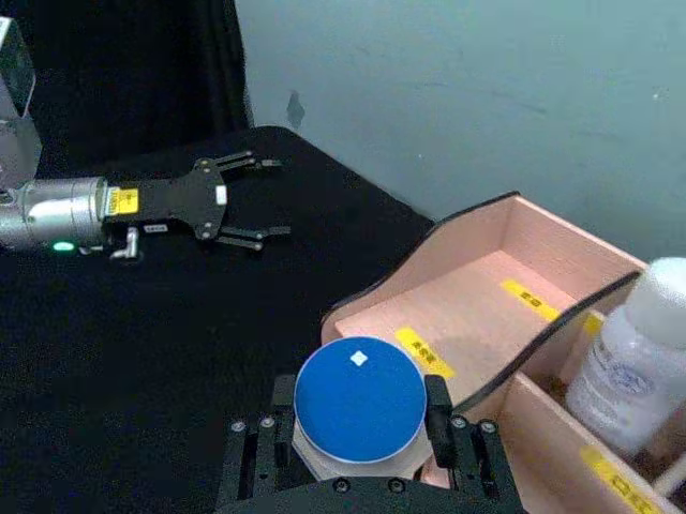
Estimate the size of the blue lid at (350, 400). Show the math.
Physical size ≈ 4.6 cm
Endpoints: (295, 400), (426, 400)
Size in pixels = 426 - 295 = 131 px
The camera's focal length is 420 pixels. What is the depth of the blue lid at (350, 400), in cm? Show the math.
Depth = focal length · physical size / size in pixels = 420 · 4.6 / 131 = 14.7 cm
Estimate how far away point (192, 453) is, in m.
0.317
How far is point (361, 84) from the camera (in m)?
0.594
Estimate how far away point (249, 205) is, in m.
0.609
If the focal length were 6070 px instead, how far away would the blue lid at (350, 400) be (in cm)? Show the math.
Depth = focal length · physical size / size in pixels = 6070 · 4.6 / 131 = 213.1 cm
